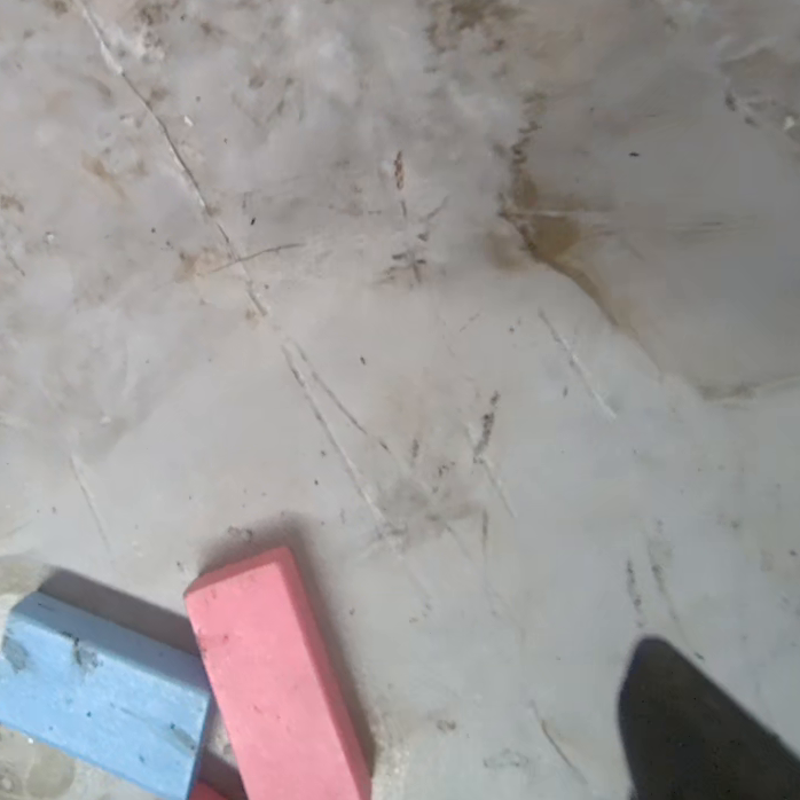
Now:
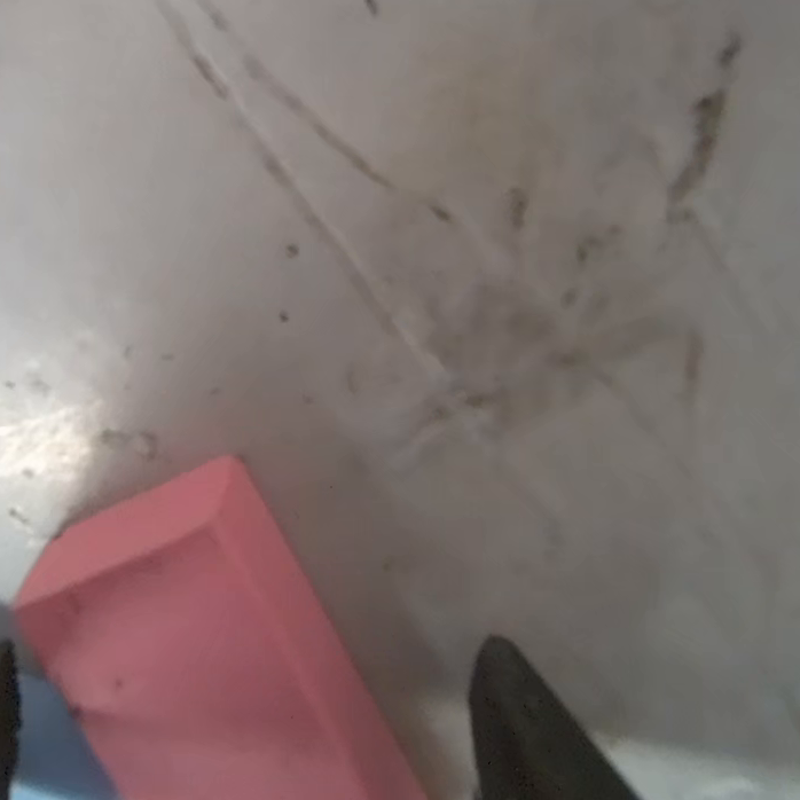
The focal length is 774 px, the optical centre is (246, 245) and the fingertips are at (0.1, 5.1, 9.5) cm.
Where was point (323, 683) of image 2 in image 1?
[321, 664]
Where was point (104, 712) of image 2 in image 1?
[217, 664]
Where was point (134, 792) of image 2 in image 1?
[225, 704]
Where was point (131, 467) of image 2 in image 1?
[238, 546]
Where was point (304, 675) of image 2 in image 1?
[312, 659]
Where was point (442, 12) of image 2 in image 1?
[388, 367]
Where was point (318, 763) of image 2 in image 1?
[310, 691]
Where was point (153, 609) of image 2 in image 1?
[245, 616]
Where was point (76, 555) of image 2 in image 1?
[210, 585]
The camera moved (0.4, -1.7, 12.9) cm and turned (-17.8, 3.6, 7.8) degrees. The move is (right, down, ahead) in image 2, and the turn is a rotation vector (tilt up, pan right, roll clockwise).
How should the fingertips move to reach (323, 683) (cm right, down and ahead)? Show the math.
In image 1: (321, 664)
Lens distortion: small, but non-square pixels can throw off triangulation
Depth by eye: about 8.8 cm
Right of the camera: about 0.9 cm
Down from the camera: about 4.7 cm
Offset = (right, down, depth) - fingertips = (0.9, 4.7, 8.8) - (0.1, 5.1, 9.5) = (0.8, -0.4, -0.7) cm
Would closing now pinch that exact spot? yes
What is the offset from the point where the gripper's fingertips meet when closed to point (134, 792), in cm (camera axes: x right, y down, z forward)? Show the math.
In image 1: (225, 704)
Lens distortion: small
Without the rotation = (225, 704) rotated by (17.8, -3.6, -7.8) degrees = (221, 425)
Disparity in y = 425 - 792 = -367 px
Pixels from centre = 425 - 245 = 180 px
Depth = (focal length * move down - pixels from centre * move ahead) / disparity = (774 * (-1.7) - 180 * 12.9) / (-367) = (-1315.8 - 2322) / (-367) = -3637.8 / (-367) = 9.9 cm
Right of the camera: about -1.4 cm
Down from the camera: about 6.6 cm
Offset = (right, down, depth) - fingertips = (-1.4, 6.6, 9.9) - (0.1, 5.1, 9.5) = (-1.5, 1.5, 0.4) cm
Would closing now pinch that exact spot? maybe
